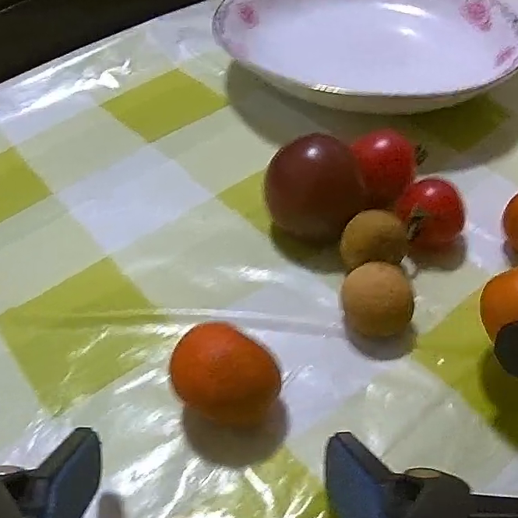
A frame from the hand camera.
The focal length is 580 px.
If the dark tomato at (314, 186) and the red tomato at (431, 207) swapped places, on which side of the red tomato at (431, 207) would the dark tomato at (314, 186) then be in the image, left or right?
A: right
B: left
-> A
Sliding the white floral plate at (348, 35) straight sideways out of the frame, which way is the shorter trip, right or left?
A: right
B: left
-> A
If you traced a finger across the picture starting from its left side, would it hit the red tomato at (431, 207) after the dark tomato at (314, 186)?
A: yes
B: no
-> A
